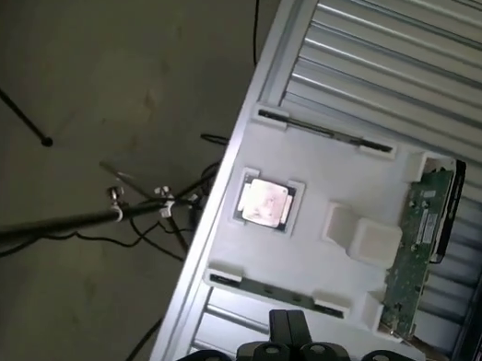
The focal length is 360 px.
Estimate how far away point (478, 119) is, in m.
0.382
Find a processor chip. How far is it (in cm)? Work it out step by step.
Position in the image: (265, 201)
Edges: (240, 195), (289, 210)
Apparent size = √((289 - 240)² + (210 - 195)²) = 51 px
Physical size ≈ 5.1 cm
Depth = focal length · physical size / apparent size = 360 · 5.1 / 51 = 36.0 cm
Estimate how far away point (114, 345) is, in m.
1.251
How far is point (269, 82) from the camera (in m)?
0.385
